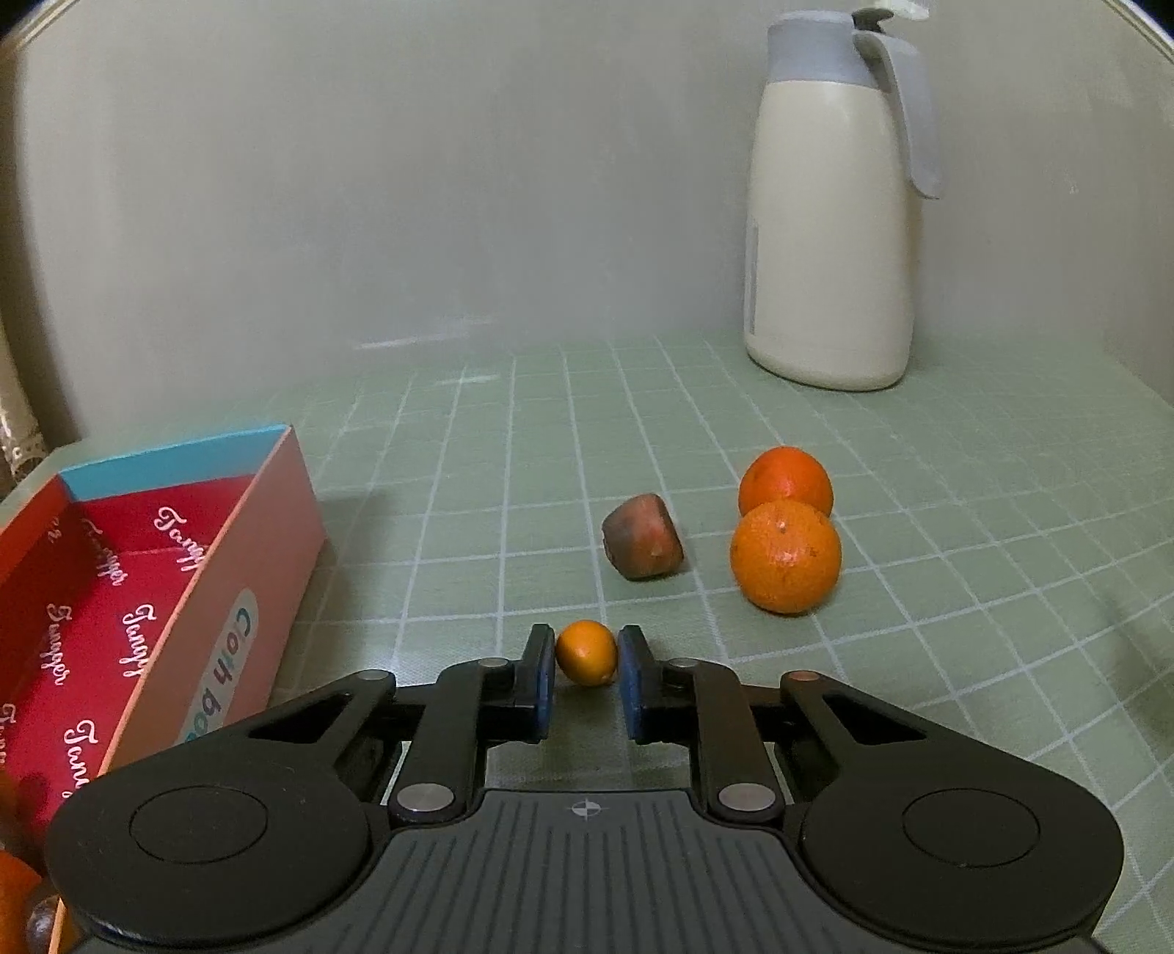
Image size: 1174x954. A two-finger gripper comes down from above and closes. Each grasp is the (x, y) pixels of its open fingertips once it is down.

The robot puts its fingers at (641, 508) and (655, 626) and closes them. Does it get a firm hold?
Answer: Yes

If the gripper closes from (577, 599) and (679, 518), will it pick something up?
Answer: Yes

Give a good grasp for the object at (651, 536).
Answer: [[567, 575], [707, 545]]

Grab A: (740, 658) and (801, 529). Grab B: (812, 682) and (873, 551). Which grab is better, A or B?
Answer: A

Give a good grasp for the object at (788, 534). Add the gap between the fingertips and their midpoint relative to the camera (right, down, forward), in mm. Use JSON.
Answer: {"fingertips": [[704, 588], [854, 580]], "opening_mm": 57, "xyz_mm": [69, 28, 183]}

